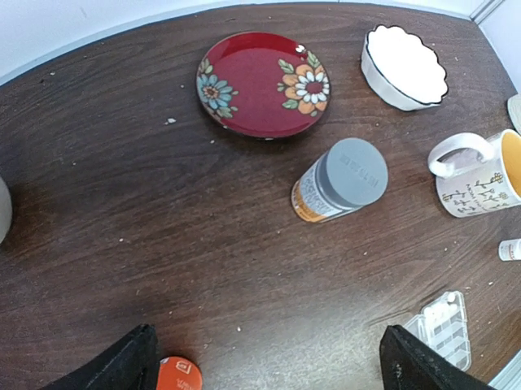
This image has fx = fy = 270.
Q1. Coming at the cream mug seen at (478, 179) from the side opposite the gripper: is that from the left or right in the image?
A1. Right.

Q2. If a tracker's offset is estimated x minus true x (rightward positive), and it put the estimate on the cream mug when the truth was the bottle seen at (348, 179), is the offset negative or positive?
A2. Positive.

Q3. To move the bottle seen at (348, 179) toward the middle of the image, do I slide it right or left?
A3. Left.

